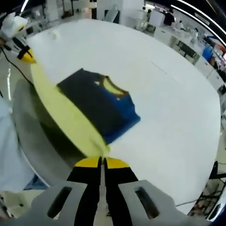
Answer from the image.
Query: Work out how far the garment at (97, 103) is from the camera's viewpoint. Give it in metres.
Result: approx. 0.36 metres
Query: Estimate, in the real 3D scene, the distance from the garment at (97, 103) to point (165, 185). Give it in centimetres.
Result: approx. 40 centimetres
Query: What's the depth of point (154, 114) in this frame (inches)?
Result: approx. 15 inches
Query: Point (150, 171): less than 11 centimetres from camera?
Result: no
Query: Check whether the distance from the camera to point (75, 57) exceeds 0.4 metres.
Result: yes
